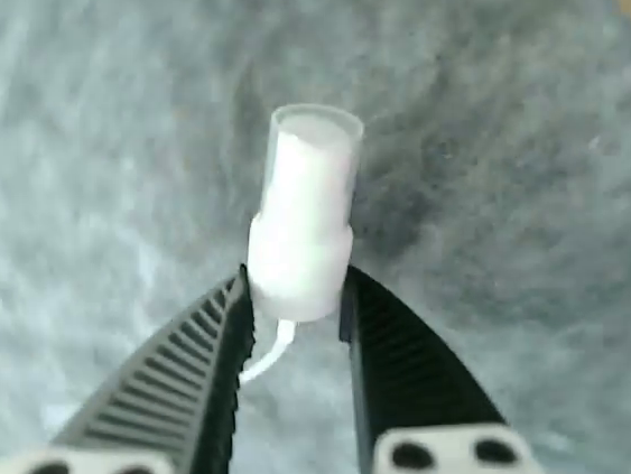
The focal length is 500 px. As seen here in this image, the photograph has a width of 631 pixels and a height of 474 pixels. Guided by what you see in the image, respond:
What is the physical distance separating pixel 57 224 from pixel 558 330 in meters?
0.132

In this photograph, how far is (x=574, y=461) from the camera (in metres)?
0.152

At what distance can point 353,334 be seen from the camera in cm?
11.0

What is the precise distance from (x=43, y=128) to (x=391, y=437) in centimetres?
10.2

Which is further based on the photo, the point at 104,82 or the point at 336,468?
the point at 336,468

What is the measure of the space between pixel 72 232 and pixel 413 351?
0.089m

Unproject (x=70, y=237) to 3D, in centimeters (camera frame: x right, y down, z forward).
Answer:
(-6.2, 0.0, 12.9)

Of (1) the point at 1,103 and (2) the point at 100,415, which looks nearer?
(2) the point at 100,415

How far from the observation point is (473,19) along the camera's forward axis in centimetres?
10.6

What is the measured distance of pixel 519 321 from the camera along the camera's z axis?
0.134m

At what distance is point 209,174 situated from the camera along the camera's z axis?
0.121 m

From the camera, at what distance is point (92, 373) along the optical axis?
145mm

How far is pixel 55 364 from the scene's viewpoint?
0.472ft

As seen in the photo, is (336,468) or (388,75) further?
(336,468)

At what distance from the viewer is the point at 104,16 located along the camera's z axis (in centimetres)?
10.9

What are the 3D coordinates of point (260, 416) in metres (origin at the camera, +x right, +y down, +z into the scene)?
(-0.016, 0.052, 0.149)

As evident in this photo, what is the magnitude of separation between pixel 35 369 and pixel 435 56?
0.444ft

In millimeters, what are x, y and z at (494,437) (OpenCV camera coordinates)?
(27, 31, 78)

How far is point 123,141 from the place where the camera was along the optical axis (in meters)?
0.119

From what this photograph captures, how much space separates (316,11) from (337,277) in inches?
2.33

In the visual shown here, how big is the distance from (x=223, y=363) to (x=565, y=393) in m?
0.100
